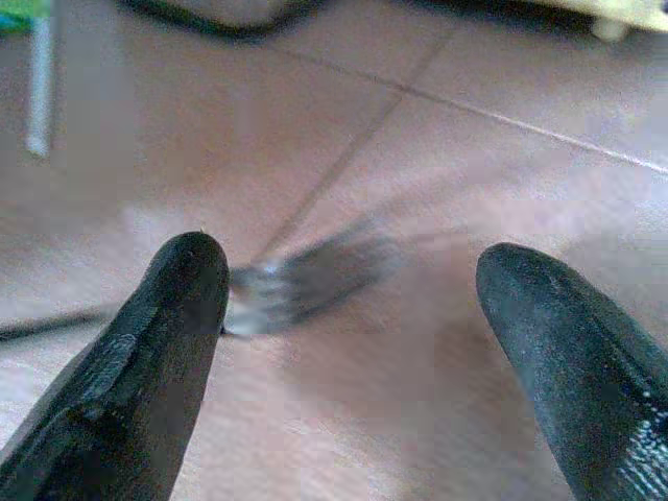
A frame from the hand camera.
The distance from the camera to the metal fork @ [303, 283] is 13.4 centimeters.
The range from the camera to the surface at [239, 272] is 13.5 centimeters.
Comparing the surface at [449, 267] and the surface at [416, 153], the smaller distance from the camera belongs to the surface at [449, 267].
